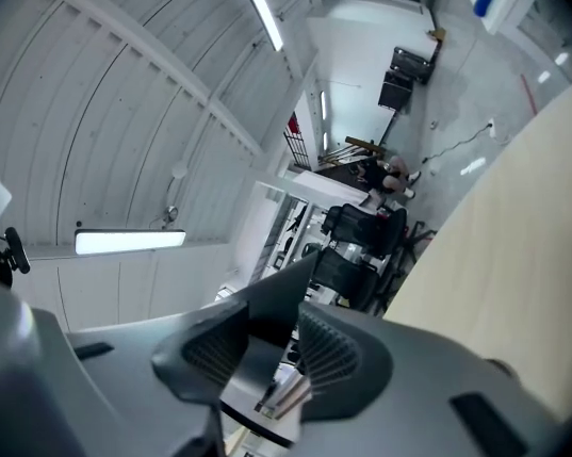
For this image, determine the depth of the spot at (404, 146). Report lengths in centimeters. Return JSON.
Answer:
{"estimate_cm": 286}
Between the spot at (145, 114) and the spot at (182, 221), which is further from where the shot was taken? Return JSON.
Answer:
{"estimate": "spot at (182, 221)"}
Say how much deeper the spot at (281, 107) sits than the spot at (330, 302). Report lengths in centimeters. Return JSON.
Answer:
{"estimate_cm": 66}
